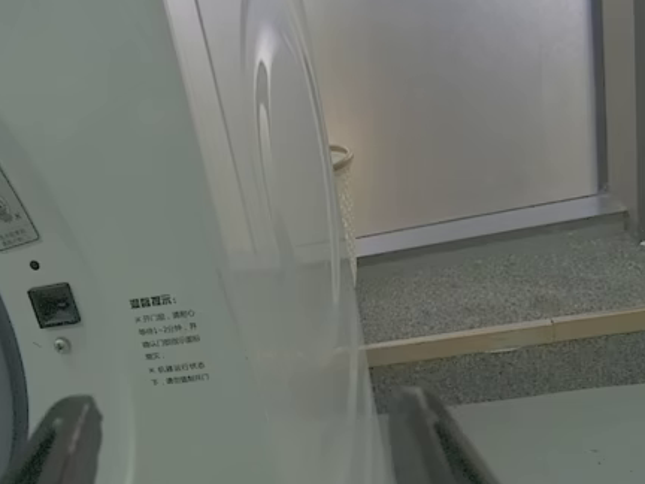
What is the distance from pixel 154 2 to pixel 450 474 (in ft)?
0.81

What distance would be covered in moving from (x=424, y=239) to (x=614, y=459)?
47.5cm

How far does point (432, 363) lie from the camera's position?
1043 mm

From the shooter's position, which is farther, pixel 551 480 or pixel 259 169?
pixel 551 480

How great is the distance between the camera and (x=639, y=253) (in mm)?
1148

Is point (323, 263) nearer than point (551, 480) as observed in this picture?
Yes

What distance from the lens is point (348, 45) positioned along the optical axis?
3.949 feet

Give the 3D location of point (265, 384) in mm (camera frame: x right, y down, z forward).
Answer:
(-28, 70, 352)

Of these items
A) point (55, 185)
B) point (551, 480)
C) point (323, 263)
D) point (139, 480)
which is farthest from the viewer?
point (551, 480)

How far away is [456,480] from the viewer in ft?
0.28

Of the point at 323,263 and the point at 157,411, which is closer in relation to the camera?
the point at 157,411

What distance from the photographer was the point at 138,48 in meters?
0.29

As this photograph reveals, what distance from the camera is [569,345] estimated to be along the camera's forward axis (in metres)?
1.02

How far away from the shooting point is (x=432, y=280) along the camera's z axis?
46.60 inches

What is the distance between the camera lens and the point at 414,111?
123.6 cm

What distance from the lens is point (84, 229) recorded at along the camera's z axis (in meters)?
0.32

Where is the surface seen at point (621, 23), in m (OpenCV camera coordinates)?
(0.430, -0.315, 1.139)

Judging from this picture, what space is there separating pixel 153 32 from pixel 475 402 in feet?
2.87

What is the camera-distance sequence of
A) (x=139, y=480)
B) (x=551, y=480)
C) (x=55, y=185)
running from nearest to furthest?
(x=55, y=185) < (x=139, y=480) < (x=551, y=480)

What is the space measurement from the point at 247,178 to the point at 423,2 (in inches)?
35.42

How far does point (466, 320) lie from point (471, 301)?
0.205 ft

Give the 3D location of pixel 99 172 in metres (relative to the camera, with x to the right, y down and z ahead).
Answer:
(-0.096, -0.030, 0.309)
